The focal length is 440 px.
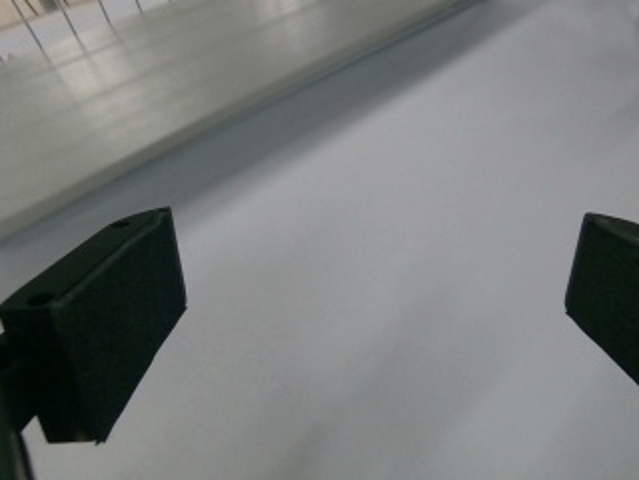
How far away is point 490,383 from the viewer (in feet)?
0.535

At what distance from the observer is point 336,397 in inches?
6.46

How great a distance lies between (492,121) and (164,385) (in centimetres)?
22.7

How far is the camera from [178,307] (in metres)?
0.095

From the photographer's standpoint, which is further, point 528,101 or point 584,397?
point 528,101

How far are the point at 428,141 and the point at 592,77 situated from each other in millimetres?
134

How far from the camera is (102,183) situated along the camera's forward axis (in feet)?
0.768

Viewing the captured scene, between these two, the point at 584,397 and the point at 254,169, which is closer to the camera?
the point at 584,397

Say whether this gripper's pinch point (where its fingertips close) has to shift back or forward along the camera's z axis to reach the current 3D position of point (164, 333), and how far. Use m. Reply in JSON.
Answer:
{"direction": "back", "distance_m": 0.021}

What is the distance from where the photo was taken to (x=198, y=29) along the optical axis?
1.047 ft

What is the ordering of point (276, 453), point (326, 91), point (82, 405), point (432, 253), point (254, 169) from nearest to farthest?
point (82, 405) < point (276, 453) < point (432, 253) < point (254, 169) < point (326, 91)

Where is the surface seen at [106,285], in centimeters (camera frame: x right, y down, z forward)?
(-3.5, 0.7, 7.3)

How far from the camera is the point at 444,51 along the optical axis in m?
0.307

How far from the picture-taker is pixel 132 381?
0.261 feet

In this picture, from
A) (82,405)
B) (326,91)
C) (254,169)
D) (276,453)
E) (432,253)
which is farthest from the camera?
(326,91)

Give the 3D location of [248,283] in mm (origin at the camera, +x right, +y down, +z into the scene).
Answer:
(-32, 19, 199)

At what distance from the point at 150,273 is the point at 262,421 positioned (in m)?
0.097

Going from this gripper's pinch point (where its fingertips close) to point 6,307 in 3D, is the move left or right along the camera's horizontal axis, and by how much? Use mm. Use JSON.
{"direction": "left", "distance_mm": 61}

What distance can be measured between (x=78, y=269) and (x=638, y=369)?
99 millimetres

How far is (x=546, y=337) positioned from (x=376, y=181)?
113mm

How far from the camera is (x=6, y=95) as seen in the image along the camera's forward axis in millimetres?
281

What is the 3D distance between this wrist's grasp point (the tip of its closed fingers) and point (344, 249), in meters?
0.096

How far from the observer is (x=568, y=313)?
0.303 feet

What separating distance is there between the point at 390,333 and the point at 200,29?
0.866ft

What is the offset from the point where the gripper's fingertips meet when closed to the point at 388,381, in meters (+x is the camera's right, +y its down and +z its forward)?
(0.010, 0.053, 0.056)

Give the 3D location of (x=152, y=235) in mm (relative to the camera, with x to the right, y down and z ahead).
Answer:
(-32, -1, 86)

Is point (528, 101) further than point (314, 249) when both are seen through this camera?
Yes
